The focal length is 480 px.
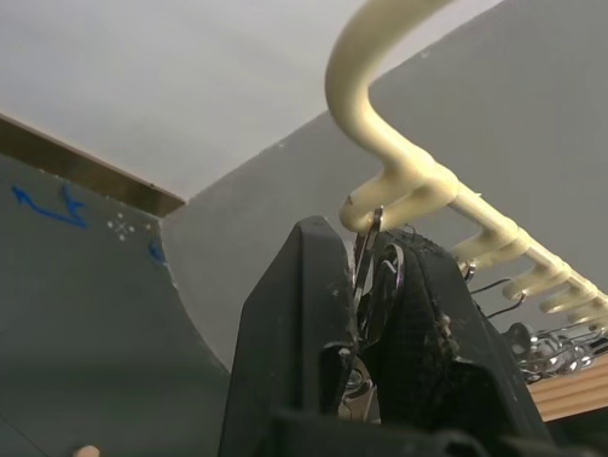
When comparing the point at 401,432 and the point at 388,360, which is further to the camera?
the point at 388,360

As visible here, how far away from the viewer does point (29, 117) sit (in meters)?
0.868

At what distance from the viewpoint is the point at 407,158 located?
0.088 metres

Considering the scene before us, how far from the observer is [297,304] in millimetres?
68

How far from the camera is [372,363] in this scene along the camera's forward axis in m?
0.079

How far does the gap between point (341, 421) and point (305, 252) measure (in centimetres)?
3.1

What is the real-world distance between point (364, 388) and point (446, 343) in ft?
0.065

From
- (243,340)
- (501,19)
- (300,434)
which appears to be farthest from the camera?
(501,19)

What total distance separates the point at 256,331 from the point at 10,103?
36.96 inches

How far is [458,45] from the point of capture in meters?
0.758

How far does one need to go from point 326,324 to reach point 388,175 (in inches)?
1.39

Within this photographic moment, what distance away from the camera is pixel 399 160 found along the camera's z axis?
0.286 feet

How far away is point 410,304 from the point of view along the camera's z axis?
0.244ft

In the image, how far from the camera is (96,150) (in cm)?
99.4

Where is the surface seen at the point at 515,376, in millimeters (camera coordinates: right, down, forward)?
(29, 20, 65)

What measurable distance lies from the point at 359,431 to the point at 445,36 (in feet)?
2.701

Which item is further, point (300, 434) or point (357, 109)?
point (357, 109)

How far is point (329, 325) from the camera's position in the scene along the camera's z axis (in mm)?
66

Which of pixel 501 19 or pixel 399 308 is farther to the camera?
pixel 501 19

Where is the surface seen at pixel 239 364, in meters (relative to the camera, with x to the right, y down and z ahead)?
(-0.009, 0.020, 0.069)

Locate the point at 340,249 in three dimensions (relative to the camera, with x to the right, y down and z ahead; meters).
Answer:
(0.006, 0.004, 0.082)

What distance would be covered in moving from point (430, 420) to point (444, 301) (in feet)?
0.056

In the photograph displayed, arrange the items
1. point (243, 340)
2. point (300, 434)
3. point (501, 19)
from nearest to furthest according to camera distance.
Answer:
point (300, 434) < point (243, 340) < point (501, 19)
